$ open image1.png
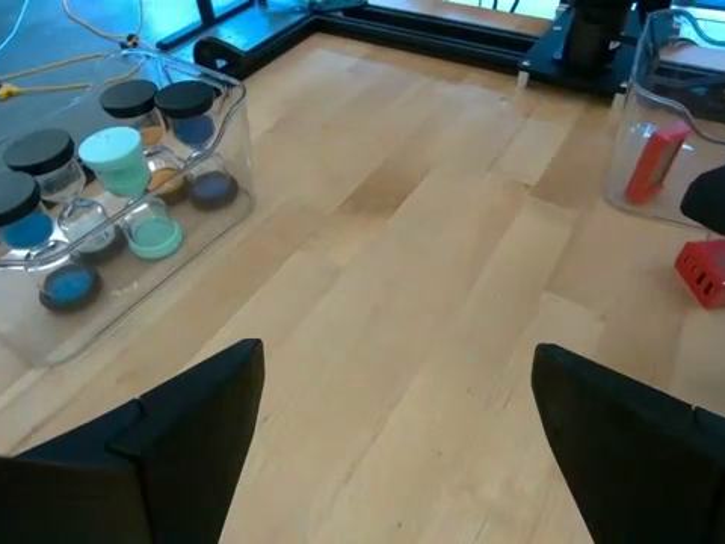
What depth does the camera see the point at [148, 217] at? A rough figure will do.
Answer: 374 millimeters
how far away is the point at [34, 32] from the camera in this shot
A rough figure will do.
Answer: 2978 millimeters
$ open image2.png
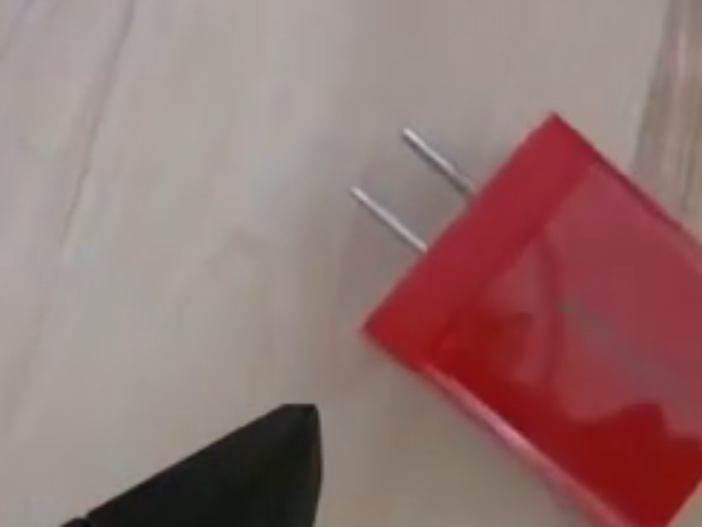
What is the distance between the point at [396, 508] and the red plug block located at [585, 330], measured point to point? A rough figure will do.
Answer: 48 millimeters
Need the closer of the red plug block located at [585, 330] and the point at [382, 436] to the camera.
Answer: the red plug block located at [585, 330]
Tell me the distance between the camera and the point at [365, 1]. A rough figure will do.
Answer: 173 millimeters
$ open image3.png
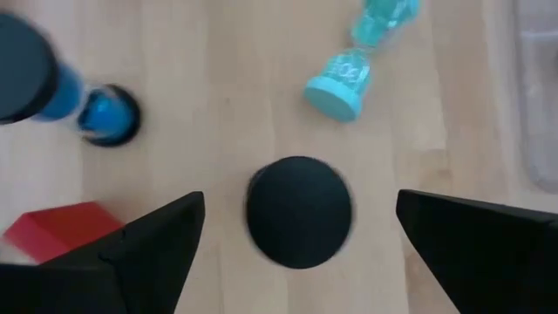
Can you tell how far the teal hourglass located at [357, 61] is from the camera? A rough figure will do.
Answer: 194 millimeters
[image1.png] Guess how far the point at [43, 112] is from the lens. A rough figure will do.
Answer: 2301 millimeters
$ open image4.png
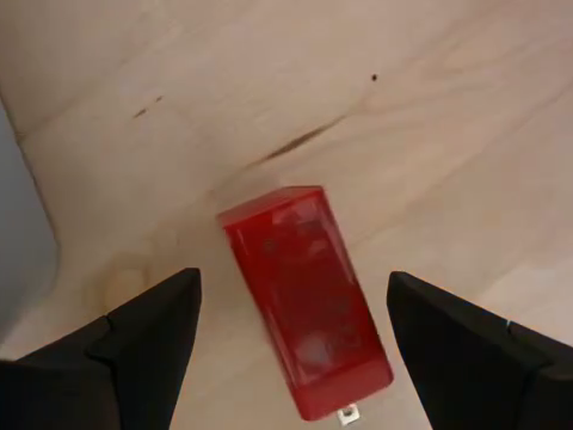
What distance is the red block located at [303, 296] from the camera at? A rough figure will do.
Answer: 94 millimeters
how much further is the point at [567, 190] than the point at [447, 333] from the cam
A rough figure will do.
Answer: 84 millimeters
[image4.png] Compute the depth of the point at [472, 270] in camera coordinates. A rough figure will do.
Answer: 157 millimeters
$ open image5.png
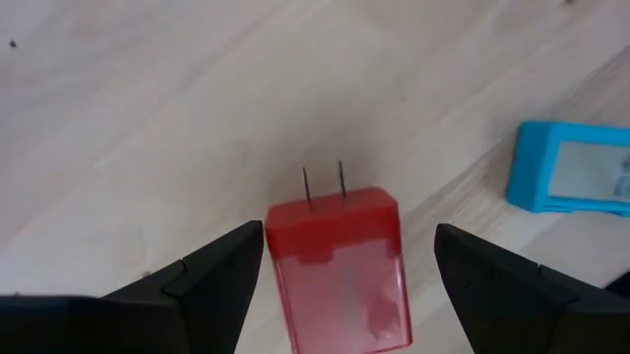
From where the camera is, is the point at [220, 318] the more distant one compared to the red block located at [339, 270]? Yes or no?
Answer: no
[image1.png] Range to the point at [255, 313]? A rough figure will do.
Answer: 367 millimeters
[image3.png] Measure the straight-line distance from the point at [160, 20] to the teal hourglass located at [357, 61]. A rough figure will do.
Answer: 151 millimeters
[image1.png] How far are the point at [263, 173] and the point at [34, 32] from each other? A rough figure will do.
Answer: 3460 millimeters
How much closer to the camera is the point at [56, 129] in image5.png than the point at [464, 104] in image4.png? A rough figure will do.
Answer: 33 millimeters
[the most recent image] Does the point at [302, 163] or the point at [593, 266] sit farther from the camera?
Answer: the point at [593, 266]
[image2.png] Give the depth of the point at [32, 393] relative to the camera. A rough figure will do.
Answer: 163 millimeters
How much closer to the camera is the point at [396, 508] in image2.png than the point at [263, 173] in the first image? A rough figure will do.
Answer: 324 millimeters
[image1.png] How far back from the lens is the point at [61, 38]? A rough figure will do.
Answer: 2909 millimeters
